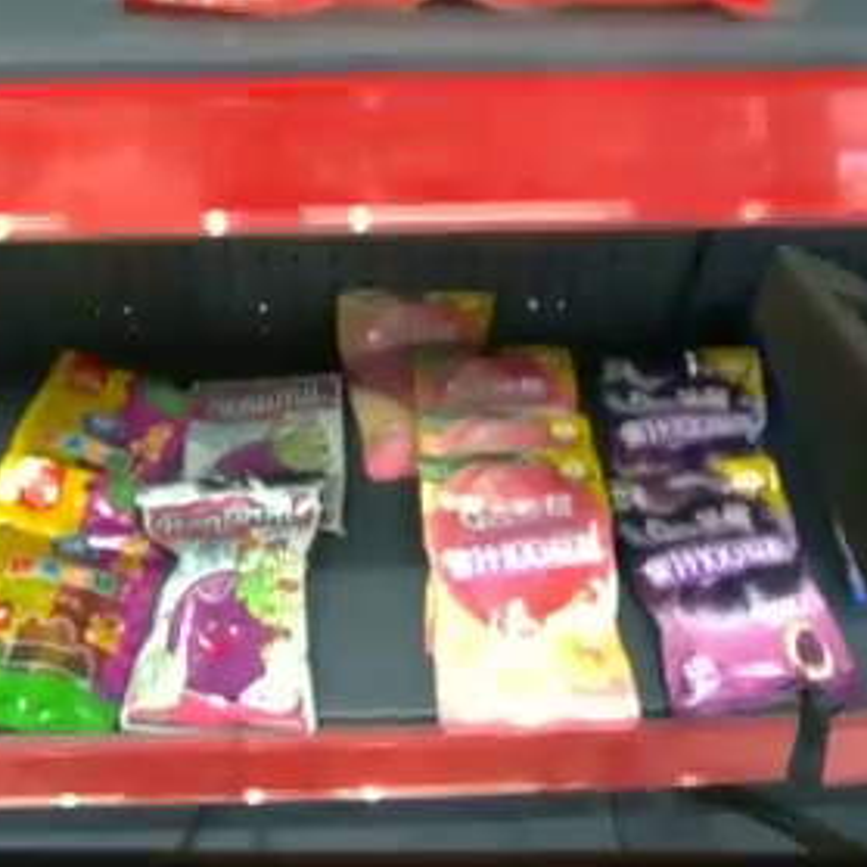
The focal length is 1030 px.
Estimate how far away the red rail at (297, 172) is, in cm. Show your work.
Real size: about 3.9 cm
Opposite edges: (296, 79), (299, 232)
Size in pixels = sqrt((299 - 296)^2 + (232 - 79)^2) = 153 px
Distance from the camera = focal length * real size / size in pixels = 1030 * 3.9 / 153 = 26.3 cm
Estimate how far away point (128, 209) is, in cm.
27.0
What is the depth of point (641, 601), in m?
0.606
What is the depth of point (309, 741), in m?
0.560
